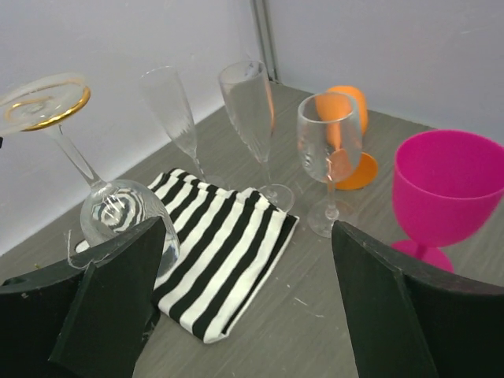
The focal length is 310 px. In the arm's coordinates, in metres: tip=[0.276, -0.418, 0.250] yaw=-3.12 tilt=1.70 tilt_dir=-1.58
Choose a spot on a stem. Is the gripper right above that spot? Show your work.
Stem: pixel (91, 177)
Where the gripper would land: (294, 376)
Gap right in the image ≈ -0.124 m
Gap up in the image ≈ 0.079 m
Image right, in the arm's axes = (cos(yaw), sin(yaw)) = (cos(-3.12), sin(-3.12)) = (-1.000, -0.022)
Image up, in the arm's axes = (-sin(yaw), cos(yaw)) = (0.022, -1.000)
Move = gap right × image right + gap up × image up = -0.124 × (-1.000, -0.022) + 0.079 × (0.022, -1.000) = (0.126, -0.076) m
Target = tip + move = (0.276, -0.418) + (0.126, -0.076) = (0.402, -0.494) m
Length of the move = √(0.126² + (-0.076)²) = 0.147 m
Lined up (within 0.02 m)? 0.147 ≥ 0.02, so no
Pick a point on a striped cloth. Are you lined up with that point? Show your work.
Striped cloth: pixel (233, 234)
Where the gripper would land: (294, 376)
Gap right in the image ≈ -0.067 m
Gap up in the image ≈ 0.180 m
Image right, in the arm's axes = (cos(yaw), sin(yaw)) = (cos(-3.12), sin(-3.12)) = (-1.000, -0.022)
Image up, in the arm's axes = (-sin(yaw), cos(yaw)) = (0.022, -1.000)
Move = gap right × image right + gap up × image up = -0.067 × (-1.000, -0.022) + 0.180 × (0.022, -1.000) = (0.071, -0.179) m
Target = tip + move = (0.276, -0.418) + (0.071, -0.179) = (0.347, -0.597) m
Length of the move = √(0.071² + (-0.179)²) = 0.193 m
Lined up (within 0.02 m)? 0.193 ≥ 0.02, so no
